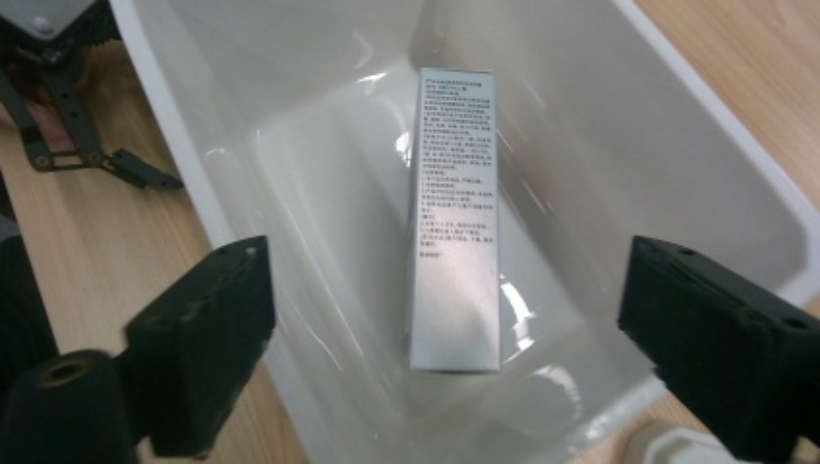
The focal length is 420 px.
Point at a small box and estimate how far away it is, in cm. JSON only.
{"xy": [455, 217], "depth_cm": 16.7}
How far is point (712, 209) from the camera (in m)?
0.181
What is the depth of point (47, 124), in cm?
22.3
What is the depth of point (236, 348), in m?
0.075
